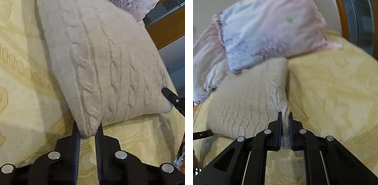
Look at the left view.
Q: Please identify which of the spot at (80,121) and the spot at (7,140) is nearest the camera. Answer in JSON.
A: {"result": "spot at (7,140)"}
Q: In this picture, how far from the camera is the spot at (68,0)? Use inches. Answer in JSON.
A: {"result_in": 5.3}
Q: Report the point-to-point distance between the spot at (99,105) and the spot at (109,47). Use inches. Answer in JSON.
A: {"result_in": 2.1}
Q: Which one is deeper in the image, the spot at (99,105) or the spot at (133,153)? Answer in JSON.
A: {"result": "spot at (133,153)"}
